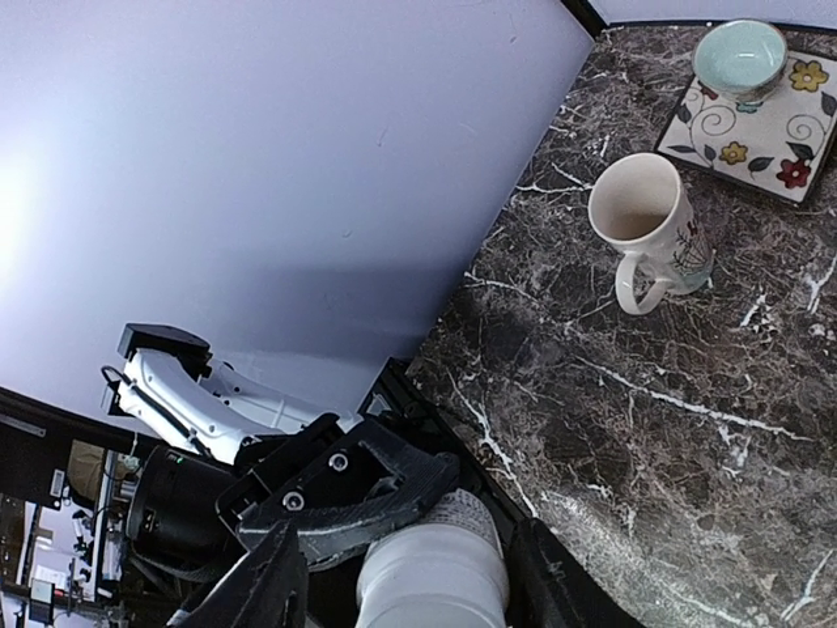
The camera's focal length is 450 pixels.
Q: Which lateral direction should the mug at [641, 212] be displaced in so that it is horizontally centred in the frame, the camera remaining stationary?
A. right B. left
A: B
Q: which way does the white bottle move in the image to get to the mug, up or down?
A. down B. up
A: B
Q: Which way must the mug move to reach the white bottle, left or right?
A. right B. left
A: B
Q: does moving the mug to the white bottle mean bringing it closer to the camera or farther from the camera?
A. farther B. closer
A: B
